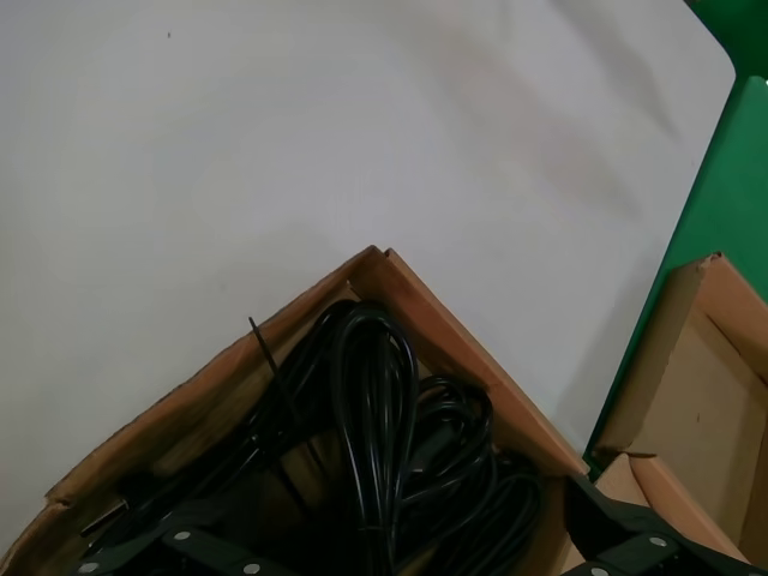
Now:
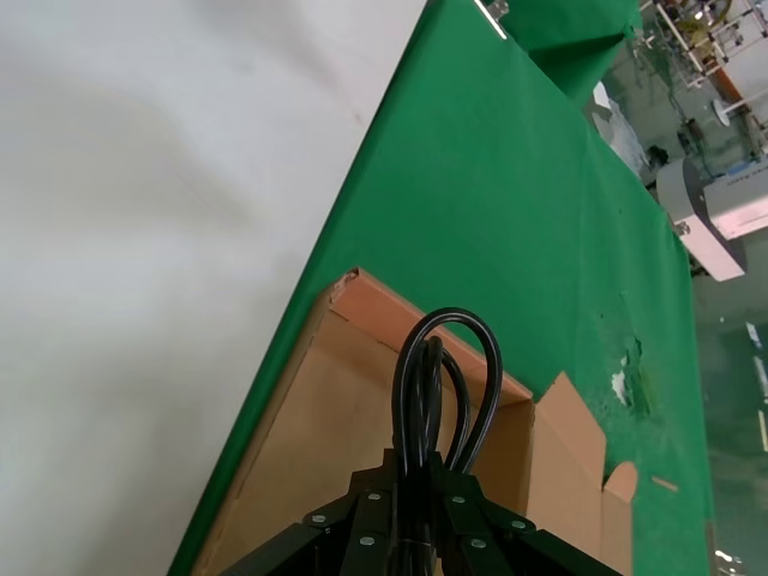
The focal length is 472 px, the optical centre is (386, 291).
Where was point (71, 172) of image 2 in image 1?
[564, 164]
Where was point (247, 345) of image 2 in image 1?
[639, 286]
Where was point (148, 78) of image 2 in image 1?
[590, 119]
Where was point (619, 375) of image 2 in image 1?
out of view
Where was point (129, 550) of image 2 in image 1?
[593, 369]
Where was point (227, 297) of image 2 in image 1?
[629, 254]
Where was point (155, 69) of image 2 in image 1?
[593, 114]
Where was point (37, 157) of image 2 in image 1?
[552, 153]
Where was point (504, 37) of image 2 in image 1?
out of view
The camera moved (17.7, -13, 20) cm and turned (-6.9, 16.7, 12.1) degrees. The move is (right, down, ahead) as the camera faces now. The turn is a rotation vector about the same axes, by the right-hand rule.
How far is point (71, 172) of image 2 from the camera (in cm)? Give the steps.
Match in image 1: (564, 164)
Lens distortion: small
With the camera's turn undone = (564, 164) rotated by (6.9, -16.7, -12.1) degrees = (388, 90)
Parallax in x = 388 − 71 = 317 px
Pixels from centre = 388 − 386 = 2 px
Depth = (focal length × move right − pixels from centre × move ahead) / parallax = (472 × 17.7 − 2 × 20) / 317 = (8354.4 − 40) / 317 = 8314.4 / 317 = 26.2 cm
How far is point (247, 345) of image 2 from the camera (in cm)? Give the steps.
Match in image 1: (639, 286)
Lens distortion: small
With the camera's turn undone = (639, 286) rotated by (6.9, -16.7, -12.1) degrees = (473, 197)
Parallax in x = 473 − 247 = 226 px
Pixels from centre = 473 − 386 = 87 px
Depth = (focal length × move right − pixels from centre × move ahead) / parallax = (472 × 17.7 − 87 × 20) / 226 = (8354.4 − 1740) / 226 = 6614.4 / 226 = 29.3 cm
